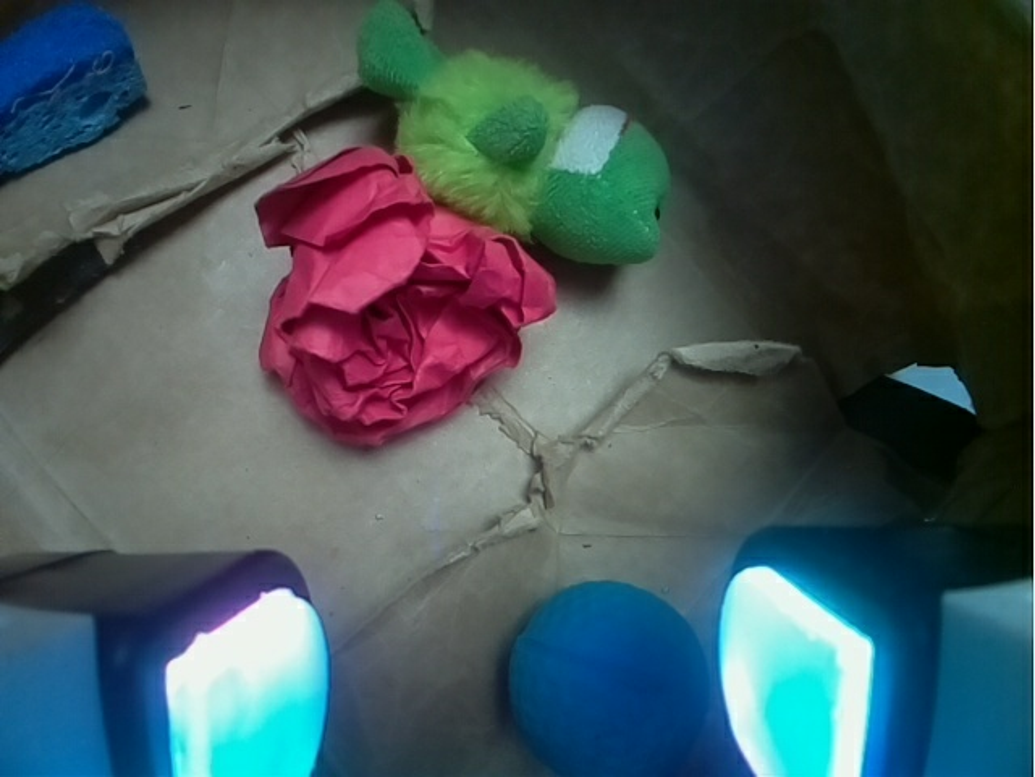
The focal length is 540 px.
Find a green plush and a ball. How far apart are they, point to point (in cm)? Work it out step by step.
Green plush: pixel (534, 154), depth ~ 10.5 cm
Ball: pixel (608, 680), depth ~ 9.8 cm
Difference across the image ~ 10.2 cm
Depth difference = 10.5 - 9.8 = 0.7 cm
Straight-line distance = sqrt(difference across the image**2 + depth difference**2) = sqrt(10.2**2 + 0.7**2) = 10.2 cm
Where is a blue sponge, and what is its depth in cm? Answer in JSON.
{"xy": [63, 83], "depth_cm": 10.4}
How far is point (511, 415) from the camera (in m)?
0.132
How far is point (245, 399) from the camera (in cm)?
12.2
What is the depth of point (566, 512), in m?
0.127
